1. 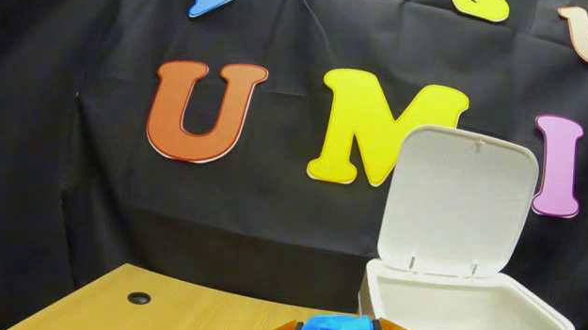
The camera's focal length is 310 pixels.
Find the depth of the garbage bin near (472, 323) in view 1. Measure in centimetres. ~27.1 cm
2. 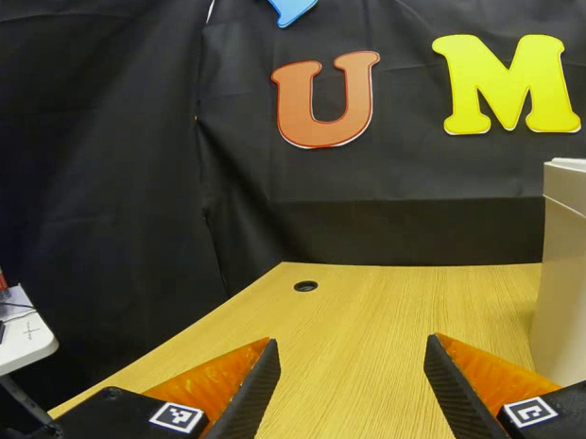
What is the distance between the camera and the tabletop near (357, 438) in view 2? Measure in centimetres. ~21.5 cm
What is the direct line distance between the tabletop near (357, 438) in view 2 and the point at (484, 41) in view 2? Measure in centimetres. ~84.4 cm
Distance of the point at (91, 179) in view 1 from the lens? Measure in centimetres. ~65.2 cm
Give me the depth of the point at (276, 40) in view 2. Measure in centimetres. ~68.8 cm
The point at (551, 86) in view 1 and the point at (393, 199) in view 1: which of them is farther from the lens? the point at (551, 86) in view 1
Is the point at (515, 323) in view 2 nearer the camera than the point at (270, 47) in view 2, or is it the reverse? the point at (515, 323) in view 2
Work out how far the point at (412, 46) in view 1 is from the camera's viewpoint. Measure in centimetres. ~62.7 cm
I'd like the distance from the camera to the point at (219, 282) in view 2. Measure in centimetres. ~83.2 cm
